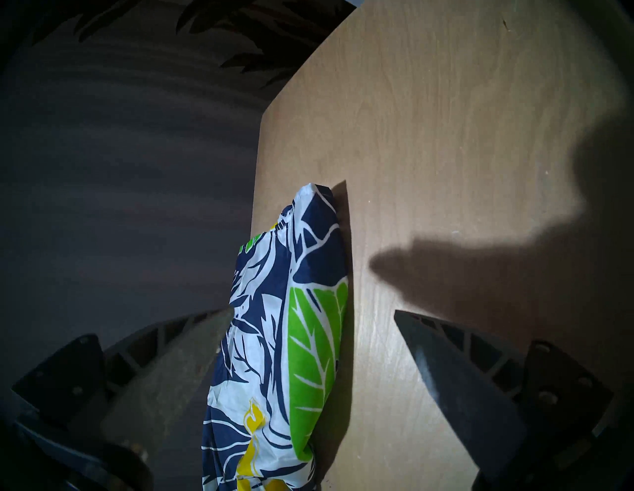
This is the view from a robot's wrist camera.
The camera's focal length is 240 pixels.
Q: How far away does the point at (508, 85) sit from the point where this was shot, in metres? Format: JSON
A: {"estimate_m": 0.096}
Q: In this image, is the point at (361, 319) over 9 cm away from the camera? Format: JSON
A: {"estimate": true}
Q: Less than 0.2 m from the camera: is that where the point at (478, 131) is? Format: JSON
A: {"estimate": true}
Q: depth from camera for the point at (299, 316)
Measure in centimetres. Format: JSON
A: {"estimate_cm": 16.8}
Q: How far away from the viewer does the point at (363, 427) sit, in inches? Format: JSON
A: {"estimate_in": 6.4}
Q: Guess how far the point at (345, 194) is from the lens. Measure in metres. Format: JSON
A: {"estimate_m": 0.206}
